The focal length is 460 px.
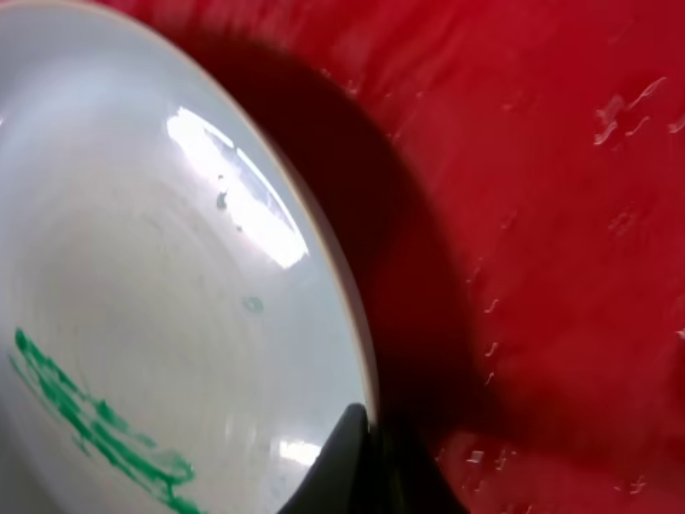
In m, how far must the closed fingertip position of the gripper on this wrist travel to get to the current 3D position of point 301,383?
0.02

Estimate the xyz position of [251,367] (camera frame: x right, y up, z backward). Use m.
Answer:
(-0.021, -0.026, -0.113)

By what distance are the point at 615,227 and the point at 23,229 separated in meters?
0.16

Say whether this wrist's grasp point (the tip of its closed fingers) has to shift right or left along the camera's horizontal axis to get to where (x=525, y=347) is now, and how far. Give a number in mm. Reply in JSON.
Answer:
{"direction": "right", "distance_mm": 29}

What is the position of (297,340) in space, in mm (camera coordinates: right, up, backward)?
(-10, -19, -105)

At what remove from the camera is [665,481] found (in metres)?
0.08

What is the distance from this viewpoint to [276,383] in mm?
110

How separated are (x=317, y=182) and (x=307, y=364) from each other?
1.60 inches

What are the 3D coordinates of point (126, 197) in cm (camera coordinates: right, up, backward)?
(-5.5, 1.5, -12.2)

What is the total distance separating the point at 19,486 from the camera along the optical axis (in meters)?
0.17

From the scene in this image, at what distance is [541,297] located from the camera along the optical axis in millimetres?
86

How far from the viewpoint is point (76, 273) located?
13.8 centimetres

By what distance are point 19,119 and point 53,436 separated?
0.10 meters

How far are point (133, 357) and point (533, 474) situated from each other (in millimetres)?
106

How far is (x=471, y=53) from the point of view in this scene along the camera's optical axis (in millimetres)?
84

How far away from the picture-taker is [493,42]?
0.269 ft

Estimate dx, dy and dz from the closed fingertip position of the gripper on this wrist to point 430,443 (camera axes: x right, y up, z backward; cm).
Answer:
(1.3, -0.6, -0.6)

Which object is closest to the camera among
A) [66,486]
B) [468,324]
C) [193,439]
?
[468,324]

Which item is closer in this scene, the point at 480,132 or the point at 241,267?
the point at 480,132

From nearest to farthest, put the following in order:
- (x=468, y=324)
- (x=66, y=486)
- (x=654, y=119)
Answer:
(x=654, y=119), (x=468, y=324), (x=66, y=486)

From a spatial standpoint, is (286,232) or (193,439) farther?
(193,439)

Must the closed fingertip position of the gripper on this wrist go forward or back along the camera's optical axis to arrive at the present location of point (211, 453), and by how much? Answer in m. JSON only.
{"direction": "forward", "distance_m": 0.029}

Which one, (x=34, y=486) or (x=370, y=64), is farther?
(x=34, y=486)

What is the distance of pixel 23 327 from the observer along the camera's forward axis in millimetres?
156

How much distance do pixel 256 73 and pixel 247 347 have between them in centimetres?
6.3

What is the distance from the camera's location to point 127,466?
14.1 centimetres
